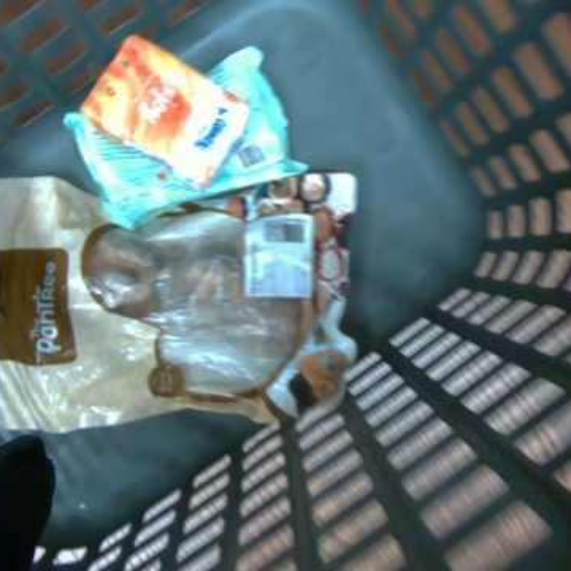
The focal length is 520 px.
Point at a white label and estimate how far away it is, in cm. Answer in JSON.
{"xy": [278, 235], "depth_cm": 31.0}
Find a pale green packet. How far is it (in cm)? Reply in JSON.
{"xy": [145, 191], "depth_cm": 30.5}
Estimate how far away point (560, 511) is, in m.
0.13
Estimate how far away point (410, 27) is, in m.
0.28
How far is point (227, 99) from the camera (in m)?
0.29
